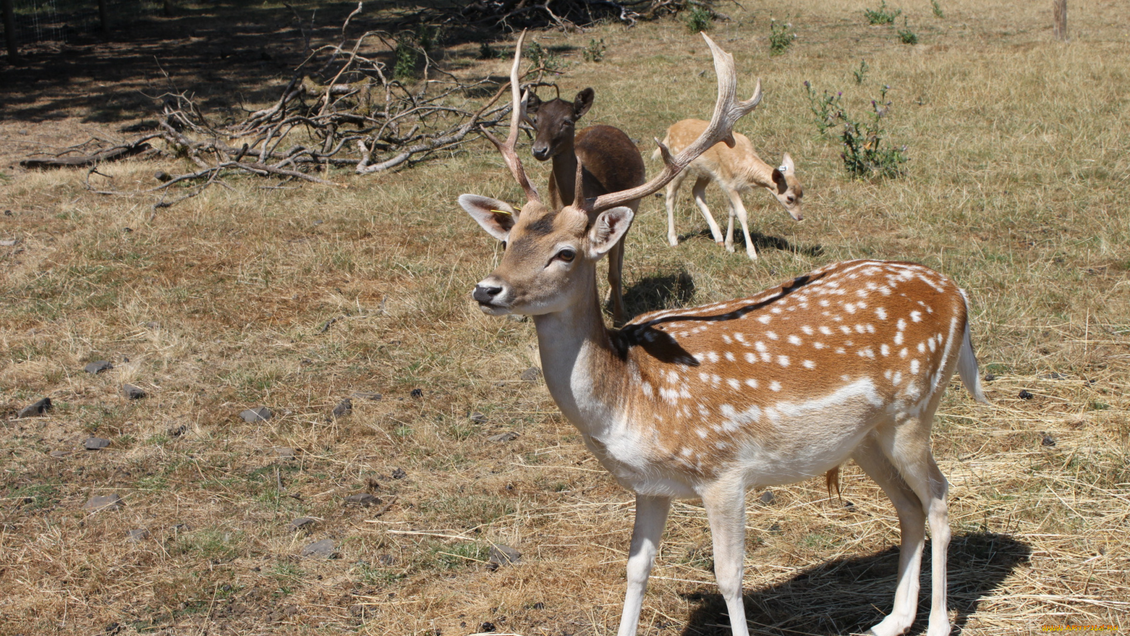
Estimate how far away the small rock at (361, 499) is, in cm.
456.6
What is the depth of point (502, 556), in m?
4.094
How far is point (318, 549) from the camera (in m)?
4.160
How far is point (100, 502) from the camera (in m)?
4.465
